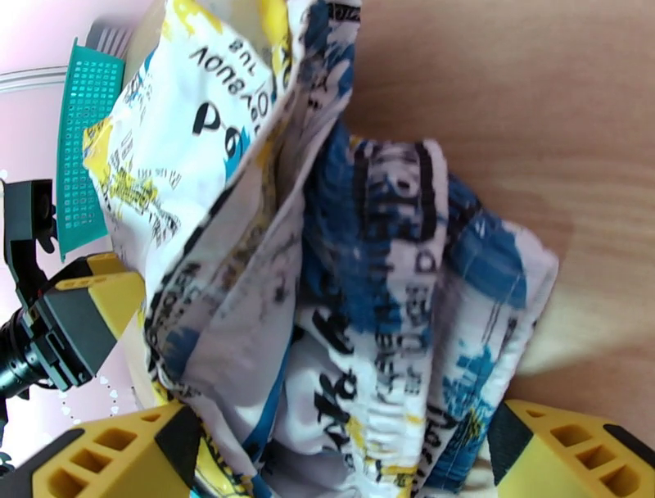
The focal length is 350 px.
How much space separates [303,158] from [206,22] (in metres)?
0.063

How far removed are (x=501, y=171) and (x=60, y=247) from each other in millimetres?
508

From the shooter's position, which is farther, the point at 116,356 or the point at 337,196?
the point at 116,356

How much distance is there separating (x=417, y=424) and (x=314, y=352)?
0.119ft

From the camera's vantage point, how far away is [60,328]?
0.148 meters

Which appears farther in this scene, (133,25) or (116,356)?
(116,356)

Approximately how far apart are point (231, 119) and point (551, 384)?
12.3 cm

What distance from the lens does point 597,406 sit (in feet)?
0.226

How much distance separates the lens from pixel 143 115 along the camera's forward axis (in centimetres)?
11.9

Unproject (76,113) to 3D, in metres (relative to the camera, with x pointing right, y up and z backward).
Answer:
(-0.373, 0.204, -0.336)

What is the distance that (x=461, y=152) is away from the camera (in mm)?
91

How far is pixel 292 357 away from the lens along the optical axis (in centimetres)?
10.3

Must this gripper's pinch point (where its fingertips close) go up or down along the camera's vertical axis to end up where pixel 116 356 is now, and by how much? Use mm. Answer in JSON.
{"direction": "down", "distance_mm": 172}

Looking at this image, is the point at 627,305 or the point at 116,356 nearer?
the point at 627,305

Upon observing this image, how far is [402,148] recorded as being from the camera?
83 mm

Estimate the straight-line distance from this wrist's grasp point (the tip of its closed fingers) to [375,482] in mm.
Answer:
23

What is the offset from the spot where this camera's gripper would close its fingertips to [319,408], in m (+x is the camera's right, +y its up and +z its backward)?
(-0.008, 0.003, -0.008)

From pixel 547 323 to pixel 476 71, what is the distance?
0.241 feet

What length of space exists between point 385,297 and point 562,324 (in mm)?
51

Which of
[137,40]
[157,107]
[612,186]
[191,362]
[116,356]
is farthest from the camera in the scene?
[116,356]

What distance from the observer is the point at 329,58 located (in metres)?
0.078

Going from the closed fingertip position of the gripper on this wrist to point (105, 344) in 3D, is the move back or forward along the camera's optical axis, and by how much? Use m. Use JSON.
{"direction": "forward", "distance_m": 0.073}

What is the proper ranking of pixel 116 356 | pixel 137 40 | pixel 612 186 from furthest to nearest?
pixel 116 356
pixel 137 40
pixel 612 186

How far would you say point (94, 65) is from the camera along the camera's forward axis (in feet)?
1.113

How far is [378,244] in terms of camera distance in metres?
0.078

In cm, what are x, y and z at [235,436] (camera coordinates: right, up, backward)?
(-3.3, -5.6, -9.4)

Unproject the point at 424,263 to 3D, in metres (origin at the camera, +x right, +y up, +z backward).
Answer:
(0.019, -0.001, -0.076)
